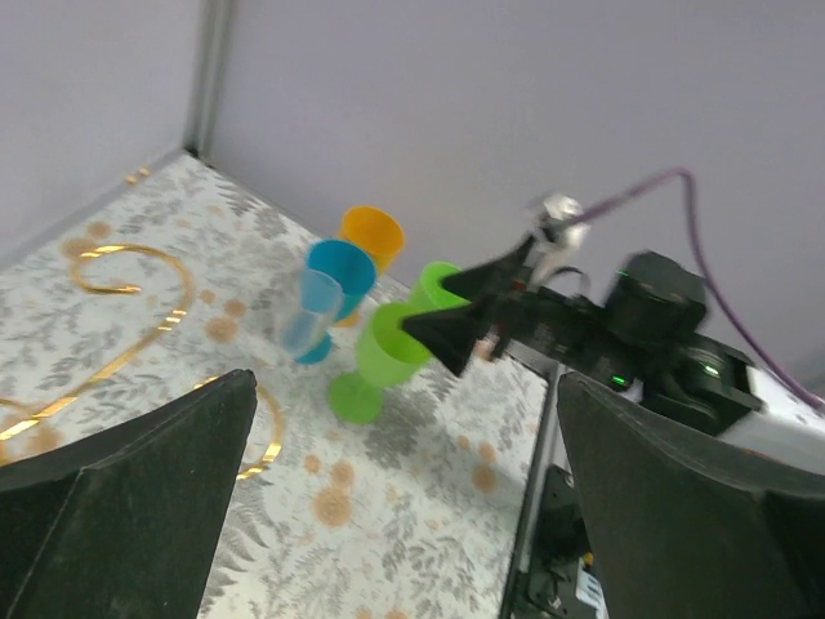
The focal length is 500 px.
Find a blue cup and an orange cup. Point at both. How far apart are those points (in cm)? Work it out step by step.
Blue cup: pixel (339, 258), depth ≈ 61.7 cm
Orange cup: pixel (370, 228), depth ≈ 67.5 cm
Difference across the image ≈ 5.7 cm
Depth difference = 67.5 − 61.7 = 5.8 cm
Distance = √(difference across the image² + depth difference²) = √(5.7² + 5.8²) = 8.1 cm
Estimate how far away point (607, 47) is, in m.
0.562
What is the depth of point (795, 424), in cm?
40.0
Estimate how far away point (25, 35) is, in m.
0.464
